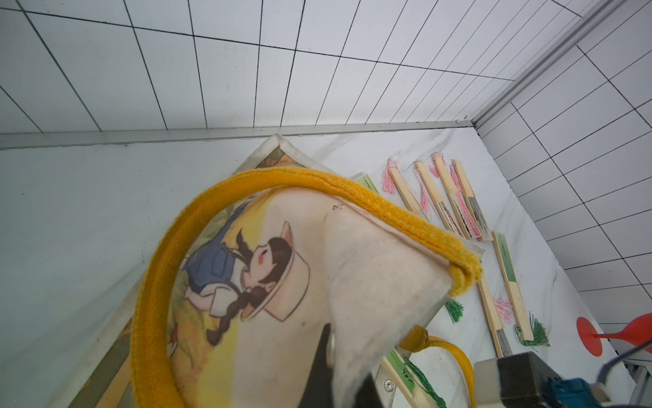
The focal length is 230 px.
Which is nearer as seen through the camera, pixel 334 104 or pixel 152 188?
pixel 152 188

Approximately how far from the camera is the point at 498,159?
754 millimetres

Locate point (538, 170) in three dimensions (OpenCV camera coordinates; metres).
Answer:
(0.587, -0.096, 0.667)

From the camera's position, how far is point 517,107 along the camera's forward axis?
68.7cm

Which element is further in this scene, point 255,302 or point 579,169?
point 579,169

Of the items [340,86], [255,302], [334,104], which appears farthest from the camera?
[334,104]

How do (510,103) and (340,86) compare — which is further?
(510,103)

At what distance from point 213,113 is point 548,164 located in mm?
843

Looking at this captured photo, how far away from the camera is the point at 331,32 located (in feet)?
1.099

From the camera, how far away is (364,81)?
0.436 meters

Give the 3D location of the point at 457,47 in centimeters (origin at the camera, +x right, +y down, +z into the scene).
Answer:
(24.2, -29.6, 46.0)

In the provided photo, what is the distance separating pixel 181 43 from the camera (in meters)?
0.274

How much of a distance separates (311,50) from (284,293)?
348 mm

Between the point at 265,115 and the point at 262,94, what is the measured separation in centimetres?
4.1

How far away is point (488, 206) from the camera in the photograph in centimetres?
58.3

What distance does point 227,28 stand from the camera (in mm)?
279

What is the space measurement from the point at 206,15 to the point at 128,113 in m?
0.171

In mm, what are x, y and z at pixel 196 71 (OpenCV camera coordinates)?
(-189, -168, 306)

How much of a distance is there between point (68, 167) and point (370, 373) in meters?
0.415

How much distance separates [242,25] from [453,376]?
0.557 meters

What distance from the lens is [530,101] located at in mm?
657

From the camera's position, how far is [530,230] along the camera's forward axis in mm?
609

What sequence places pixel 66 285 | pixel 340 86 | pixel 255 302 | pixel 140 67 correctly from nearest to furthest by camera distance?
1. pixel 255 302
2. pixel 66 285
3. pixel 140 67
4. pixel 340 86
